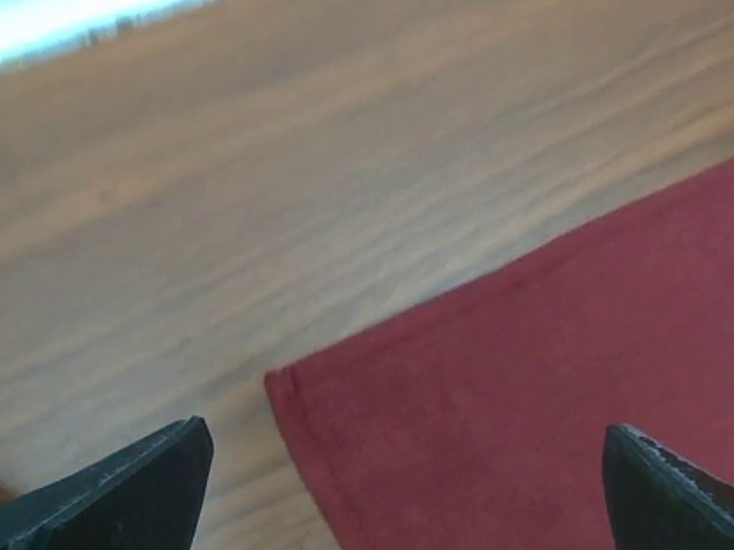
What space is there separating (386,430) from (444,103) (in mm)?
137

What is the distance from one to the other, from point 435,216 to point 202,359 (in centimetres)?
10.7

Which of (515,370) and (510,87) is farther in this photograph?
(510,87)

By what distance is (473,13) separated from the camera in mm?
301

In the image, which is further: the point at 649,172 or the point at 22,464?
the point at 649,172

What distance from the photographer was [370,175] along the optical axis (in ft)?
0.932

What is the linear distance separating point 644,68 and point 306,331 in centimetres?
19.1

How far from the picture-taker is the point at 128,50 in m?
0.284

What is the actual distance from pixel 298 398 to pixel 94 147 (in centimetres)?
12.2

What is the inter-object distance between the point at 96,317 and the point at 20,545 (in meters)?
0.190

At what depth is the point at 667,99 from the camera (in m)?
0.304

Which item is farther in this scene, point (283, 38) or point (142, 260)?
point (283, 38)

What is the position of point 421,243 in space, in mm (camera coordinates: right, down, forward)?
(23, -13, 281)

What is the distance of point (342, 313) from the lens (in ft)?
0.896

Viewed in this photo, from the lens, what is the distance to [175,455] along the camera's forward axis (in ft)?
0.429

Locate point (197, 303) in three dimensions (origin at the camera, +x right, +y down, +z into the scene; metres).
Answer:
(-0.064, 0.011, 0.269)

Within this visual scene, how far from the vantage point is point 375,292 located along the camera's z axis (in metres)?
0.276

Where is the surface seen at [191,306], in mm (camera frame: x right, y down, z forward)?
(-66, 12, 268)

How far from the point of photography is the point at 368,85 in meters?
0.291

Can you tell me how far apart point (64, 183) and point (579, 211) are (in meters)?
0.204

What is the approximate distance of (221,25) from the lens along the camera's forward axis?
0.951 feet
